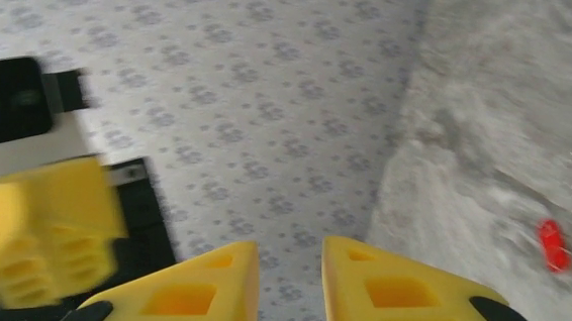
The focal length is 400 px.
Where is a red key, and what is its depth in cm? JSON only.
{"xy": [550, 233], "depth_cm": 34.8}
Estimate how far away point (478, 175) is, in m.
0.47
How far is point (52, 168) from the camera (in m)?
0.14
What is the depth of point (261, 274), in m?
0.78
